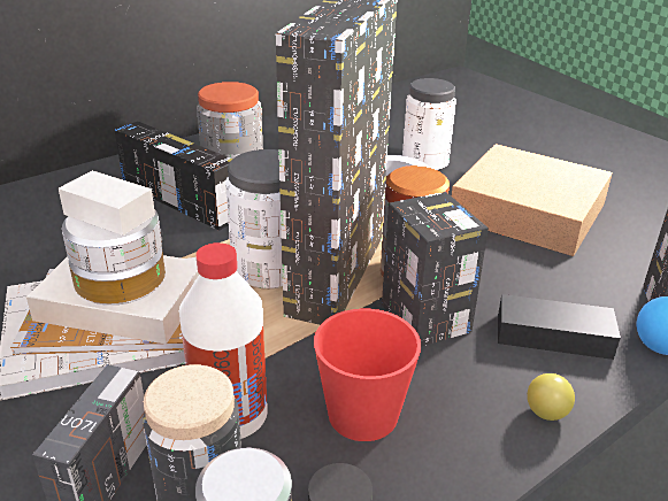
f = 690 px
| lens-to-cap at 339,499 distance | 50.2 cm. |
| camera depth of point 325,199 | 62.6 cm. |
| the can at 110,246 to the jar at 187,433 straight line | 21.4 cm. |
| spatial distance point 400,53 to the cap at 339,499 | 97.8 cm. |
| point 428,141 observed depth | 97.4 cm. |
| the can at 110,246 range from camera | 60.1 cm. |
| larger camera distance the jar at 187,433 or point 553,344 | Point 553,344. |
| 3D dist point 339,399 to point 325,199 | 18.0 cm. |
